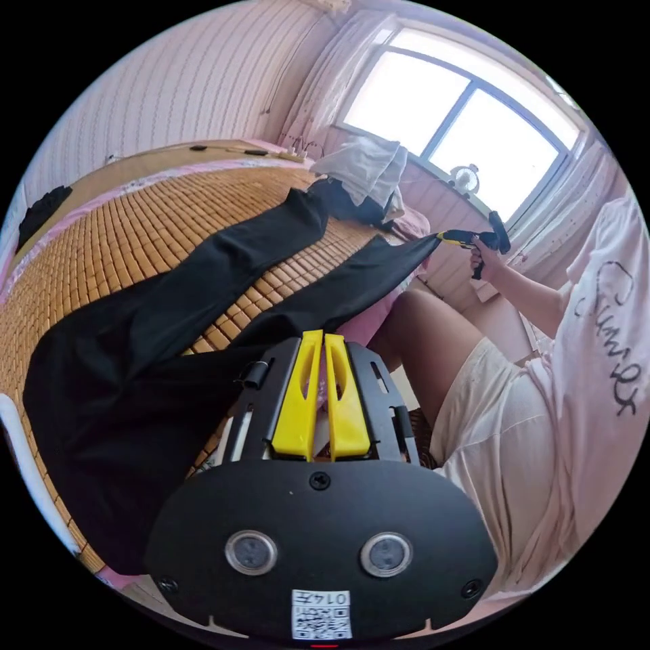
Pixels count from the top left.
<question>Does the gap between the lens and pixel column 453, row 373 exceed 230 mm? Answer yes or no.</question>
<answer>yes</answer>
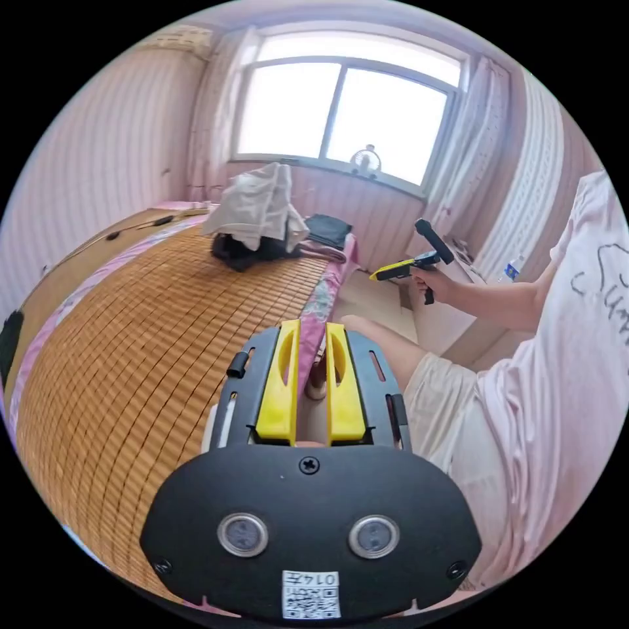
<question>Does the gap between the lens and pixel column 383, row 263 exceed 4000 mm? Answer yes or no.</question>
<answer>no</answer>
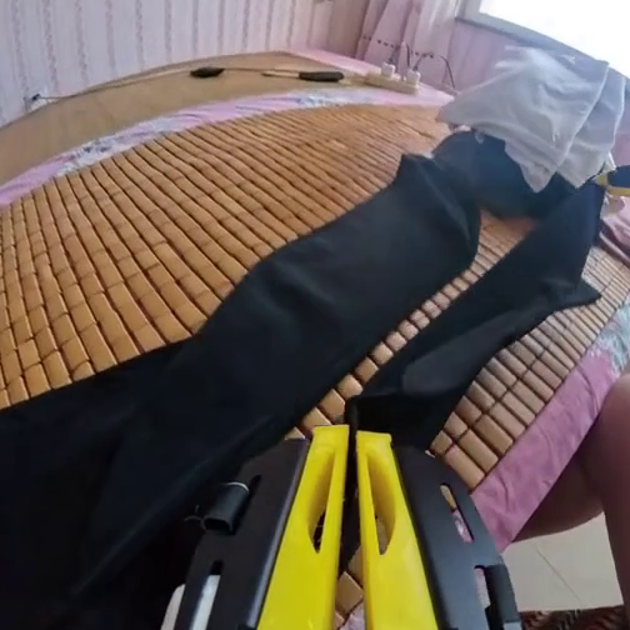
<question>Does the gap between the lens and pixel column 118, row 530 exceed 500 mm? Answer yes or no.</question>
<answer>no</answer>
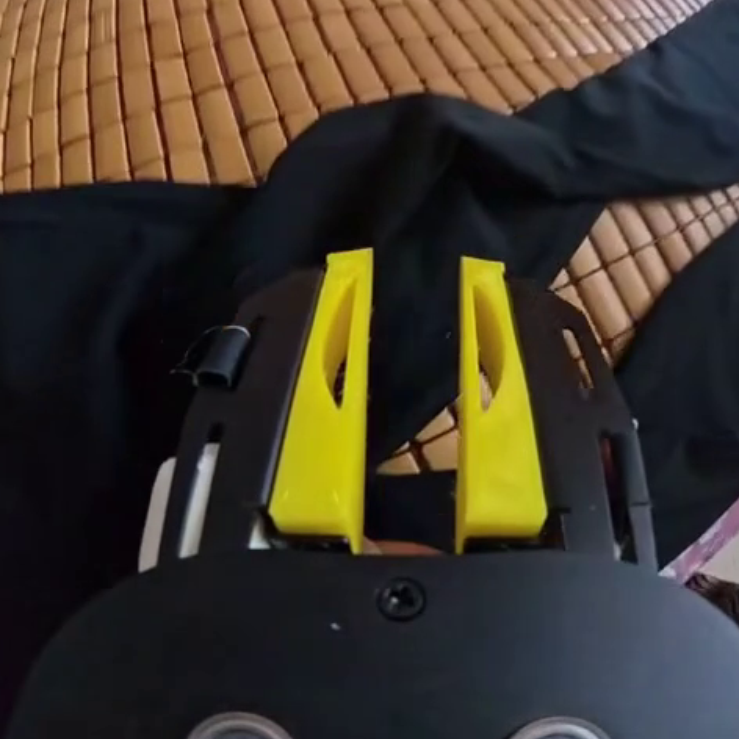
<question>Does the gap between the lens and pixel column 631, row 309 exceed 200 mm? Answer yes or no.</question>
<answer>yes</answer>
